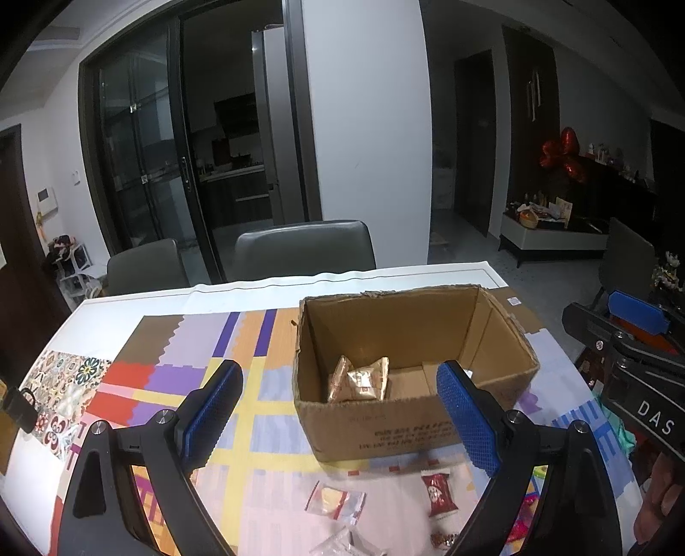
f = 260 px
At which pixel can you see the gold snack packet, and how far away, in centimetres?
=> column 362, row 381, 32 cm
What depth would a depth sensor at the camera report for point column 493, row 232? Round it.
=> roughly 232 cm
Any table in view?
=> yes
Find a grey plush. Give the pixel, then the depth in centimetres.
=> I don't see a grey plush.
